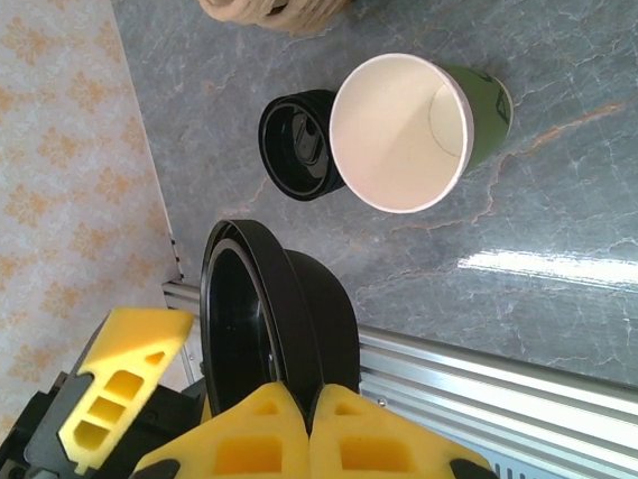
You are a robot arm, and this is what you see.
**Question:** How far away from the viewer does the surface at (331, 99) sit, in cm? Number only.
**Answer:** 36.1

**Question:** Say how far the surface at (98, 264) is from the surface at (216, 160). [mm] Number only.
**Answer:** 285

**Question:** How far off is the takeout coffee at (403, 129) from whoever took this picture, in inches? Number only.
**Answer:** 12.5

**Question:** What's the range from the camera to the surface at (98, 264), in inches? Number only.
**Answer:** 26.3

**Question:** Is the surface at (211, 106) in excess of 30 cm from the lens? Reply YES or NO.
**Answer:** YES

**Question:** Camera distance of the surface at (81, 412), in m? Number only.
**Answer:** 0.153

